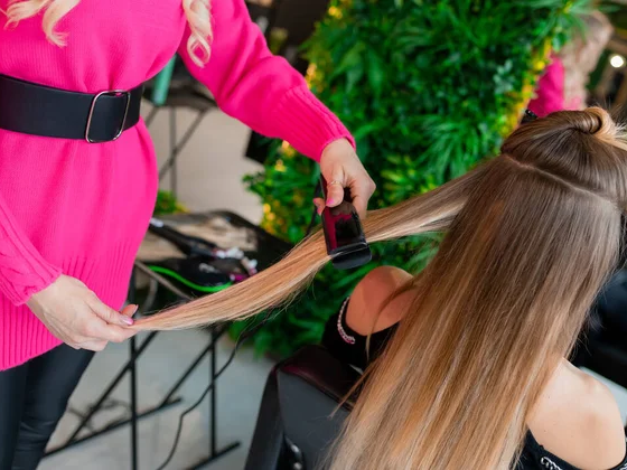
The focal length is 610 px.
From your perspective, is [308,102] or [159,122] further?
[159,122]

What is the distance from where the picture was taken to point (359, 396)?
0.86 meters

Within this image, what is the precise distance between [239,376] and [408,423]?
1537 mm

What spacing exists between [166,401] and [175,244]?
69 cm

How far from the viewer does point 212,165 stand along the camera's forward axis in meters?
4.53

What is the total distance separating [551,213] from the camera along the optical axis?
80cm

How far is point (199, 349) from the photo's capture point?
96.3 inches

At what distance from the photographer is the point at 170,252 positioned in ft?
5.35

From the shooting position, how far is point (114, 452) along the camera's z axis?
1.89 meters

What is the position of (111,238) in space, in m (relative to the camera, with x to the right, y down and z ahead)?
(-0.34, 0.01, 1.02)

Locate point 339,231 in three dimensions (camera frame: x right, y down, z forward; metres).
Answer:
(0.04, -0.01, 0.82)

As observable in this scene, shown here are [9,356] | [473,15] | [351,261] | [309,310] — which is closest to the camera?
[351,261]

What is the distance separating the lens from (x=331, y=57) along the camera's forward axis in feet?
6.50

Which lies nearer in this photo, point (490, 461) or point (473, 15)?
point (490, 461)

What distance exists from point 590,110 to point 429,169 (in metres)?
1.02

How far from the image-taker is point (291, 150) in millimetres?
2185

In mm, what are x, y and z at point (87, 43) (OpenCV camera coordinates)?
(-305, -260, 833)

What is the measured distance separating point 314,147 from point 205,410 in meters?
1.37

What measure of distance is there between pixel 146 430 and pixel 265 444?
1.10 m

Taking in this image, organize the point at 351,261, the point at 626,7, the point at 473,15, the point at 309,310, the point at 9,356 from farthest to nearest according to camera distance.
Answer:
the point at 626,7
the point at 309,310
the point at 473,15
the point at 9,356
the point at 351,261

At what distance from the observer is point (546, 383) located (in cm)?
86

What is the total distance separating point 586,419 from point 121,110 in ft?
2.68
